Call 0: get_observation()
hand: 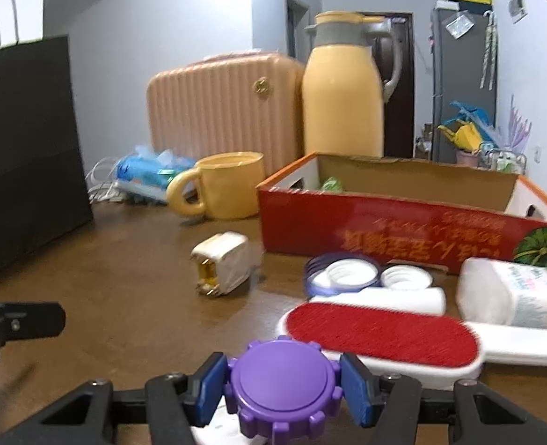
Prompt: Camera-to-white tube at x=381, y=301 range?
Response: around 0.229 meters

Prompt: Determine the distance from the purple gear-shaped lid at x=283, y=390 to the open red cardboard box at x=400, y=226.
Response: around 0.227 meters

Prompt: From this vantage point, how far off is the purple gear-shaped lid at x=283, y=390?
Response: around 0.116 meters

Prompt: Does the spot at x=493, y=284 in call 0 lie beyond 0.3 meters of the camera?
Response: nope

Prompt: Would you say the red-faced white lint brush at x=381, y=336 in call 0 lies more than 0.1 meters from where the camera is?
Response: yep

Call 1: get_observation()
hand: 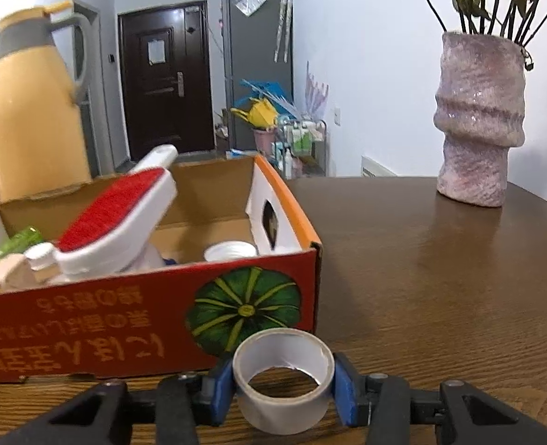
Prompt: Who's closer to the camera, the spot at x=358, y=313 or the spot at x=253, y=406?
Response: the spot at x=253, y=406

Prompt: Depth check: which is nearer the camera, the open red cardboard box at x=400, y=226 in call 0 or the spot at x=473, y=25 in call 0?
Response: the open red cardboard box at x=400, y=226 in call 0

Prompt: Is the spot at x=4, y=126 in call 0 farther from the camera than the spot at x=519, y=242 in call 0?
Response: yep

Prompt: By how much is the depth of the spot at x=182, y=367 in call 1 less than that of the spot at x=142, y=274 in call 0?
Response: 0.166 meters

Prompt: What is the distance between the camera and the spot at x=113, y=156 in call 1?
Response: around 3.777 meters

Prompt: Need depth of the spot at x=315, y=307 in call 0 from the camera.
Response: around 0.221 meters

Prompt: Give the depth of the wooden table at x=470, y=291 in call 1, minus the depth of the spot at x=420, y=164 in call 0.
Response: -0.241 meters

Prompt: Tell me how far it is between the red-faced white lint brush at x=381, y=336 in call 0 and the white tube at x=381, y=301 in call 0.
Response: around 0.043 meters

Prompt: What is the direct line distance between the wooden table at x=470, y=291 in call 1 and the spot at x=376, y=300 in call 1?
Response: around 0.083 meters

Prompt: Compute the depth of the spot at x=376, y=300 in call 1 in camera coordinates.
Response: around 0.241 meters

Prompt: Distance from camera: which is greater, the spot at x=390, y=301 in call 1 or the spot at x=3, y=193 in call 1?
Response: the spot at x=3, y=193 in call 1

